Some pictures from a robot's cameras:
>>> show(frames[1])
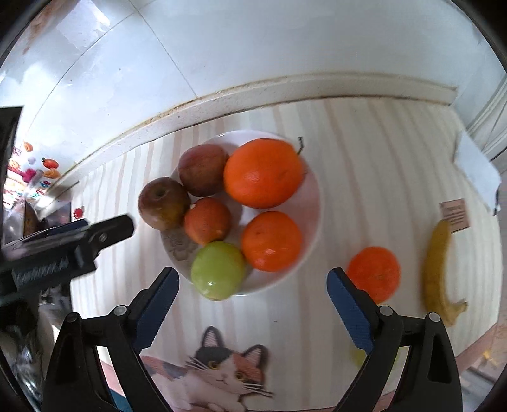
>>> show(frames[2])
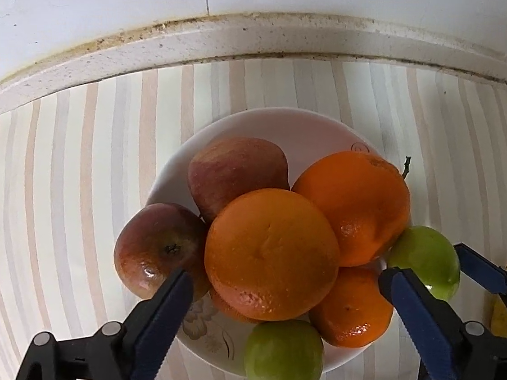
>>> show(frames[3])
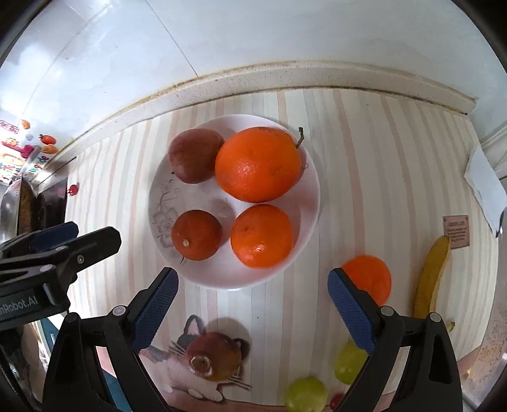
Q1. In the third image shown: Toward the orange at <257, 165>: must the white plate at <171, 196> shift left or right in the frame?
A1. Right

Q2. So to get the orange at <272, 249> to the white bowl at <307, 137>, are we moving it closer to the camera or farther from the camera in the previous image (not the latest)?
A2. Farther

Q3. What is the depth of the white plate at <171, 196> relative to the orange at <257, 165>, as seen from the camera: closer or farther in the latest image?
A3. Farther

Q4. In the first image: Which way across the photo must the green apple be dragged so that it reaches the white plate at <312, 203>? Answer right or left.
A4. Right

